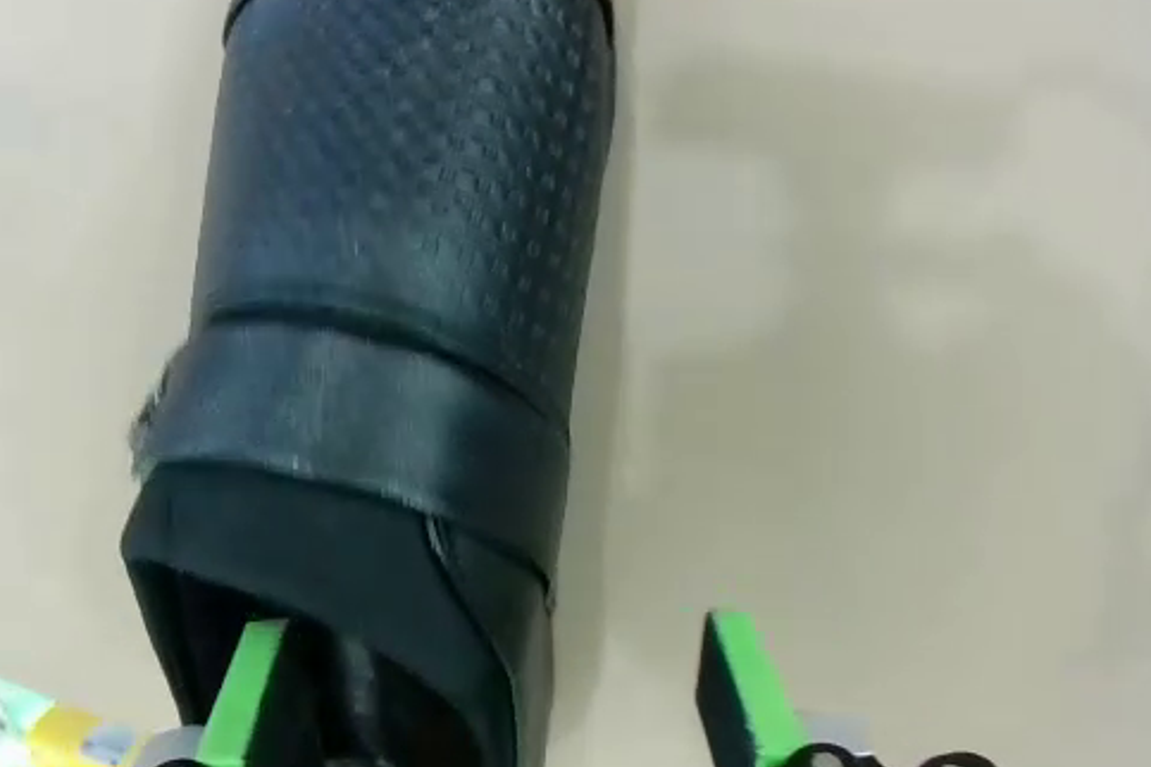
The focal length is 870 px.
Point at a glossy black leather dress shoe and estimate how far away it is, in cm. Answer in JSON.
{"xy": [353, 449], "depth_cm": 12.1}
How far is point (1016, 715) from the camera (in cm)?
19.8
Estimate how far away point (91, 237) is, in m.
0.224
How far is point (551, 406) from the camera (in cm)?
14.0
